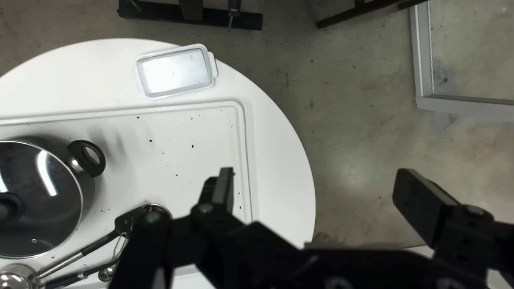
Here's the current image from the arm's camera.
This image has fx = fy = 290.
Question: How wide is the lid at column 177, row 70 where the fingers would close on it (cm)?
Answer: The lid at column 177, row 70 measures 9.3cm across.

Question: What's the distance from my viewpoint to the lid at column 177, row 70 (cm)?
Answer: In camera coordinates, the lid at column 177, row 70 has a depth of 64.4cm.

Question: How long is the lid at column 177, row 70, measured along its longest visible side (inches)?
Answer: The estimated length of the lid at column 177, row 70 is 6.6in.

